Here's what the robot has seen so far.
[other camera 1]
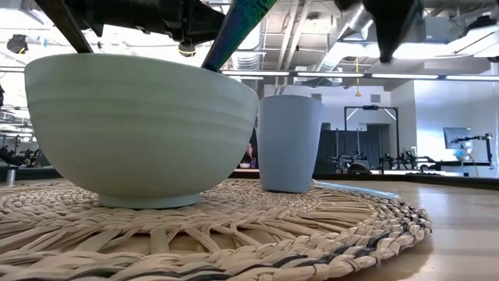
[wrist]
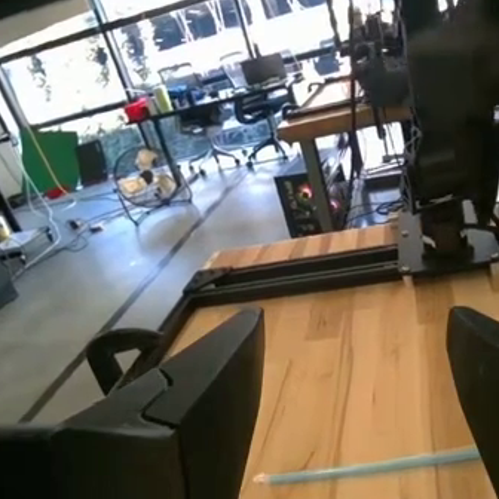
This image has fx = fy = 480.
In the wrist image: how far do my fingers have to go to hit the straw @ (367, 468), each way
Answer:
3.1cm to the right, 24.2cm down and 20.5cm forward.
